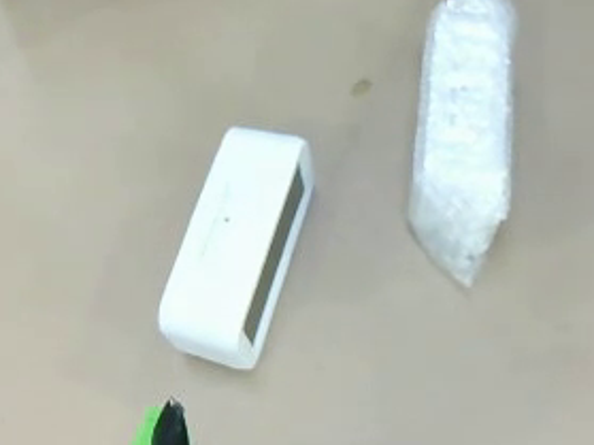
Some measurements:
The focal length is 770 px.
The estimated depth of the unwrapped clock at (237,248) from the camera is 16.7in.
The estimated depth of the surface at (194,235) from the camera is 16.9in.
The estimated depth of the surface at (73,39) from the camera is 23.1in.
